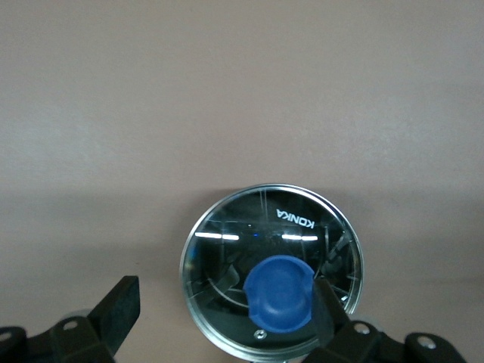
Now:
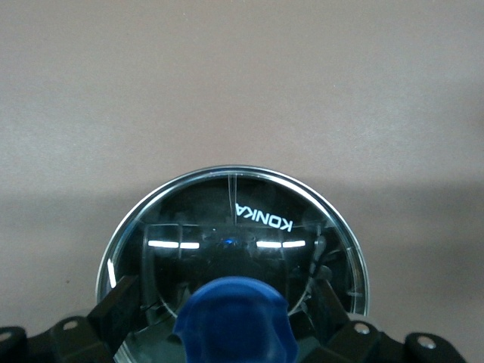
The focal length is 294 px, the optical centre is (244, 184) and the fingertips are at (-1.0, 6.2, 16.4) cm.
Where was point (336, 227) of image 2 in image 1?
[343, 226]
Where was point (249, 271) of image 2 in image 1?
[286, 253]
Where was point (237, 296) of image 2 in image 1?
[284, 266]
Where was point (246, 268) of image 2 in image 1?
[281, 252]
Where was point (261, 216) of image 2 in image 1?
[293, 218]
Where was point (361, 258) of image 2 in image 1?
[359, 250]
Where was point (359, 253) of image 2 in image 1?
[359, 246]
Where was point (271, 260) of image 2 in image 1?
[299, 248]
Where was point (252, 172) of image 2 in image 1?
[287, 188]
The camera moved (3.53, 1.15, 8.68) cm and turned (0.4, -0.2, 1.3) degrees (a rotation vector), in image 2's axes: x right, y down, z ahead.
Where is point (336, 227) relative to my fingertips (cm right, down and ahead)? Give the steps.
In image 1: (343, 226)
Lens distortion: small
With the camera's turn undone = (343, 226) rotated by (-0.4, 0.2, -1.3) degrees = (345, 226)
Parallax in x = 345 - 336 = 9 px, too small to triangulate
Depth ≈ 18.8 cm
Right of the camera = (x - centre x) * depth / focal length = (336 - 244) * 18.8 / 294 = 5.9 cm
Down from the camera = (y - centre y) * depth / focal length = (227 - 184) * 18.8 / 294 = 2.7 cm
Offset = (right, down, depth) - fingertips = (5.9, 2.7, 18.8) - (-1.0, 6.2, 16.4) = (6.9, -3.5, 2.4) cm
Would the fingertips close on that exact spot? no
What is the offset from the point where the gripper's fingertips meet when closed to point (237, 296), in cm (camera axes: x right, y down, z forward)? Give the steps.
In image 1: (284, 266)
Lens distortion: small
With the camera's turn undone = (284, 266) rotated by (-0.4, 0.2, -1.3) degrees = (287, 267)
Parallax in x = 287 - 237 = 50 px
Pixels from centre = 287 - 244 = 43 px
Depth = (focal length * move right - pixels from centre * move ahead) / parallax = (294 * 3.53 - 43 * 8.68) / 50 = (1037.82 - 373.24) / 50 = 664.58 / 50 = 13.3 cm
Right of the camera = (x - centre x) * depth / focal length = (237 - 244) * 13.3 / 294 = -0.3 cm
Down from the camera = (y - centre y) * depth / focal length = (296 - 184) * 13.3 / 294 = 5.1 cm
Offset = (right, down, depth) - fingertips = (-0.3, 5.1, 13.3) - (-1.0, 6.2, 16.4) = (0.7, -1.1, -3.1) cm
Would the fingertips close on that exact spot? maybe
